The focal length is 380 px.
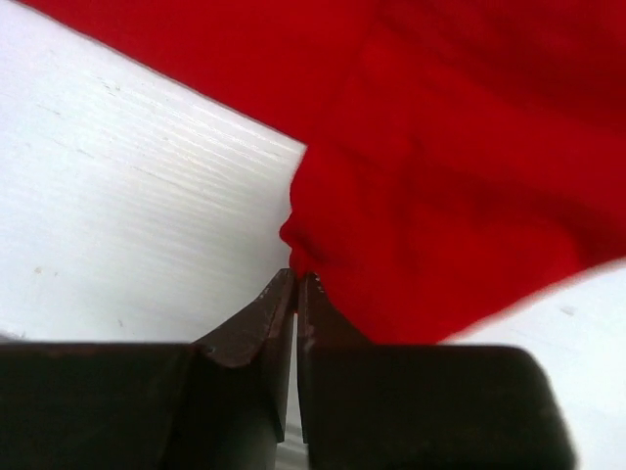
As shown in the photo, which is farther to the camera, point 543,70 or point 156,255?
point 156,255

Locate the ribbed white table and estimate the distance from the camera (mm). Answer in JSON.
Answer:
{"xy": [127, 196], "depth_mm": 147}

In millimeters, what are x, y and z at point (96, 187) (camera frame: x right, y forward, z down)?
(-83, 146, -20)

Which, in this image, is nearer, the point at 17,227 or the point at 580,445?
the point at 17,227

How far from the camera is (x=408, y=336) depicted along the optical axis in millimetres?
161

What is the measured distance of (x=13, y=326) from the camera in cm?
16.6

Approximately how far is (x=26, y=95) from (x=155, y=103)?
0.045m

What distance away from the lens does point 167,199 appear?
0.148 meters

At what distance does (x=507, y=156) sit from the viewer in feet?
0.449

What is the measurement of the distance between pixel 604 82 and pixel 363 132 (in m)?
0.082

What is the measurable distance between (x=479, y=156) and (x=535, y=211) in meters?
0.030

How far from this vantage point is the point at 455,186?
14.2cm

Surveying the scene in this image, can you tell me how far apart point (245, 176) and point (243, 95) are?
29 millimetres

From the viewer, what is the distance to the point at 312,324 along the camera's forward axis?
9.2cm

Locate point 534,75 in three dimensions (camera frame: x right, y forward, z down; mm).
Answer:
(75, 129, -56)

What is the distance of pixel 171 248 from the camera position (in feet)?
0.509

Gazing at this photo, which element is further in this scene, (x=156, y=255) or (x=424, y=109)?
(x=156, y=255)

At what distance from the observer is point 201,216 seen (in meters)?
0.151

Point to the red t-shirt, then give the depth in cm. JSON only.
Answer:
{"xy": [450, 147], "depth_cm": 13.7}
